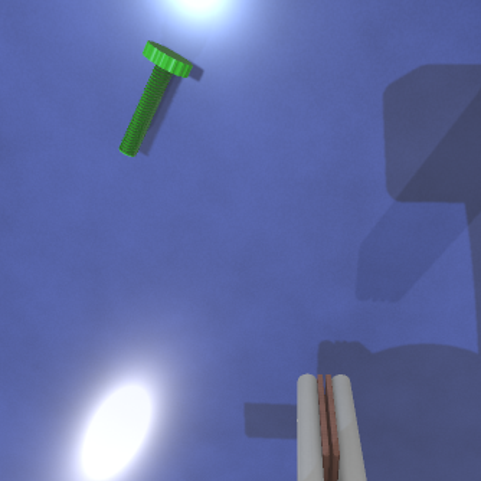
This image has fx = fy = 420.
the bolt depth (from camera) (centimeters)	12.7
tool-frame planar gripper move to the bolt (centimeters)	left by 5.4 and up by 9.9
